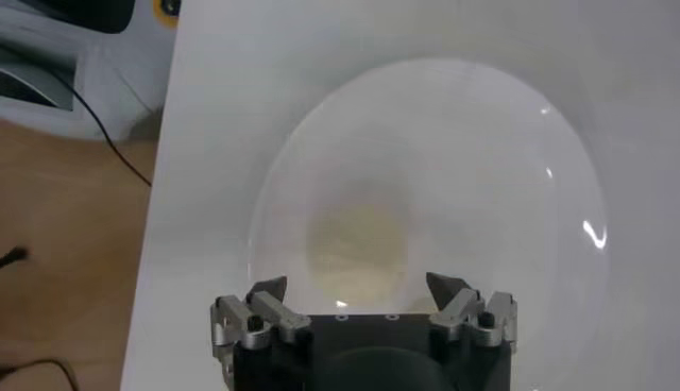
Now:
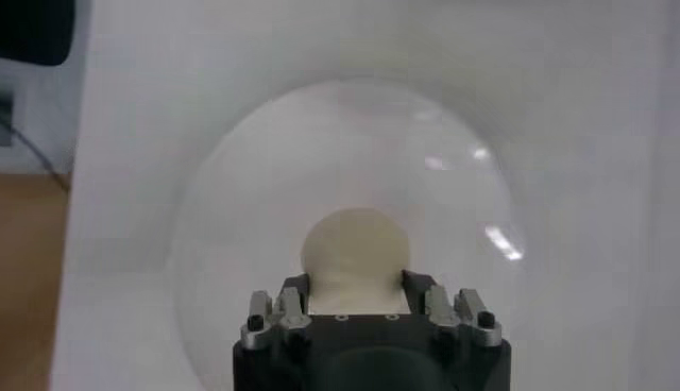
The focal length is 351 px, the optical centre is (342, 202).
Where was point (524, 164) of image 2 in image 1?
[615, 147]
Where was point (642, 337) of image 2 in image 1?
out of view
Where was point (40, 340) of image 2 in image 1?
[89, 297]
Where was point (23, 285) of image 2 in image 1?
[76, 244]
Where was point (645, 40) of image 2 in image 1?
out of view
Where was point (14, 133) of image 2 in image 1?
[75, 96]
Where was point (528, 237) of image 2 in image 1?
[612, 226]
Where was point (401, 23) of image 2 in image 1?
out of view
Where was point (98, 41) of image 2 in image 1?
out of view
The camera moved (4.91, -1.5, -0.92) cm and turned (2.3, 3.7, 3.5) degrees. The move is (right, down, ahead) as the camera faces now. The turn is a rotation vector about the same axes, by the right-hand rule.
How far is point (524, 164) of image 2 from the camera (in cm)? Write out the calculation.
Match in image 1: (615, 147)
Lens distortion: small
Corrected for the turn = (615, 147) rotated by (-2.3, -3.7, -3.5) degrees = (576, 149)
Disparity in x = 576 − 524 = 52 px
Pixels from centre = 576 − 342 = 234 px
Depth = (focal length × move right − pixels from centre × move ahead) / disparity = (351 × 4.91 − 234 × (-0.92)) / 52 = (1723.41 − (-215.28)) / 52 = 1938.69 / 52 = 37.3 cm
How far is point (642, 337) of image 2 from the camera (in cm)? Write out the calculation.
Match in image 1: out of view, so can't triangulate
Depth by eye ≈ 40.2 cm
